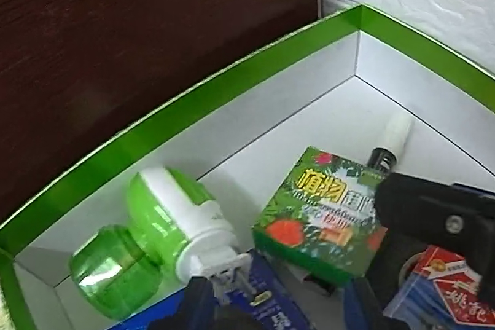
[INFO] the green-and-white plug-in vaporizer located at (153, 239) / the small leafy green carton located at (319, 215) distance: 7.6 centimetres
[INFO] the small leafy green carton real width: 5.6 centimetres
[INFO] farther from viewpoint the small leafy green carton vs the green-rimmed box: The green-rimmed box
